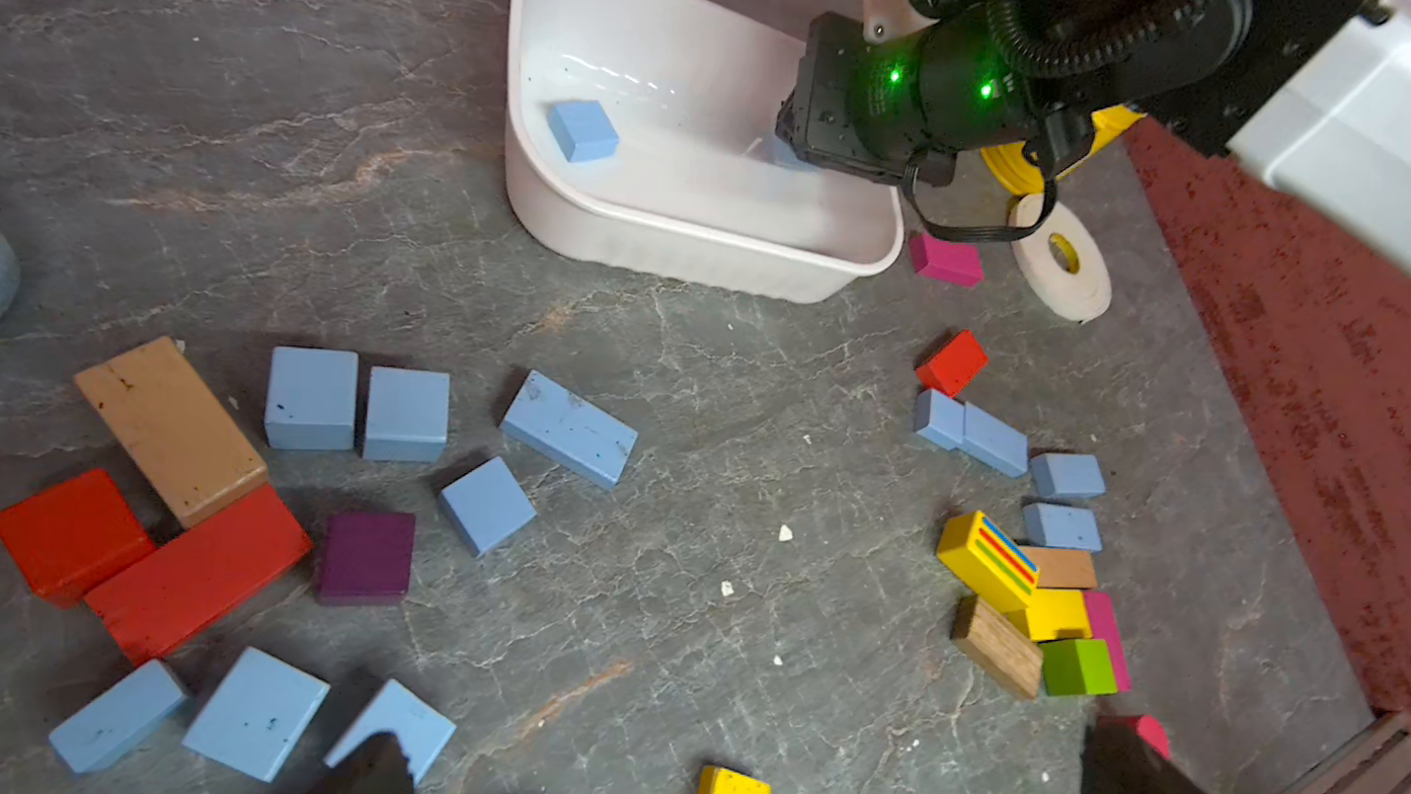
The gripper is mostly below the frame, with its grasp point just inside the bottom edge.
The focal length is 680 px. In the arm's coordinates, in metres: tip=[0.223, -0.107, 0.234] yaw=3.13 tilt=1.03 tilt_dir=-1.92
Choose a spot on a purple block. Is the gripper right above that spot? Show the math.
Purple block: pixel (366, 549)
Spot straight below the gripper: (478, 753)
Offset right in the image ≈ -0.056 m
Offset up in the image ≈ 0.064 m
Image right, in the arm's axes = (cos(yaw), sin(yaw)) = (cos(3.13), sin(3.13)) = (-1.000, 0.012)
Image up, in the arm's axes = (-sin(yaw), cos(yaw)) = (-0.012, -1.000)
Move = offset right * image right + offset up * image up = -0.056 * (-1.000, 0.012) + 0.064 * (-0.012, -1.000) = (0.055, -0.065) m
Target = tip + move = (0.223, -0.107) + (0.055, -0.065) = (0.278, -0.172) m
Length of the move = sqrt(0.055^2 + (-0.065)^2) = 0.085 m
Lined up (within 0.02 m)? 0.085 >= 0.02, so no
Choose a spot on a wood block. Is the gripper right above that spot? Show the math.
Wood block: pixel (157, 406)
Spot straight below the gripper: (478, 753)
Offset right in the image ≈ -0.130 m
Offset up in the image ≈ 0.102 m
Image right, in the arm's axes = (cos(yaw), sin(yaw)) = (cos(3.13), sin(3.13)) = (-1.000, 0.012)
Image up, in the arm's axes = (-sin(yaw), cos(yaw)) = (-0.012, -1.000)
Move = offset right * image right + offset up * image up = -0.130 * (-1.000, 0.012) + 0.102 * (-0.012, -1.000) = (0.129, -0.104) m
Target = tip + move = (0.223, -0.107) + (0.129, -0.104) = (0.352, -0.211) m
Length of the move = sqrt(0.129^2 + (-0.104)^2) = 0.166 m
Lined up (within 0.02 m)? 0.166 >= 0.02, so no
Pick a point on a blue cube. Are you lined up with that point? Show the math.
Blue cube: pixel (109, 726)
Spot straight below the gripper: (478, 753)
Offset right in the image ≈ -0.112 m
Offset up in the image ≈ 0.008 m
Image right, in the arm's axes = (cos(yaw), sin(yaw)) = (cos(3.13), sin(3.13)) = (-1.000, 0.012)
Image up, in the arm's axes = (-sin(yaw), cos(yaw)) = (-0.012, -1.000)
Move = offset right * image right + offset up * image up = -0.112 * (-1.000, 0.012) + 0.008 * (-0.012, -1.000) = (0.112, -0.009) m
Target = tip + move = (0.223, -0.107) + (0.112, -0.009) = (0.335, -0.116) m
Length of the move = sqrt(0.112^2 + (-0.009)^2) = 0.112 m
Lined up (within 0.02 m)? 0.112 >= 0.02, so no
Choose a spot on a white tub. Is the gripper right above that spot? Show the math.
White tub: pixel (704, 132)
Spot straight below the gripper: (478, 753)
Offset right in the image ≈ 0.089 m
Offset up in the image ≈ 0.351 m
Image right, in the arm's axes = (cos(yaw), sin(yaw)) = (cos(3.13), sin(3.13)) = (-1.000, 0.012)
Image up, in the arm's axes = (-sin(yaw), cos(yaw)) = (-0.012, -1.000)
Move = offset right * image right + offset up * image up = 0.089 * (-1.000, 0.012) + 0.351 * (-0.012, -1.000) = (-0.093, -0.350) m
Target = tip + move = (0.223, -0.107) + (-0.093, -0.350) = (0.130, -0.457) m
Length of the move = sqrt((-0.093)^2 + (-0.350)^2) = 0.362 m
Lined up (within 0.02 m)? 0.362 >= 0.02, so no
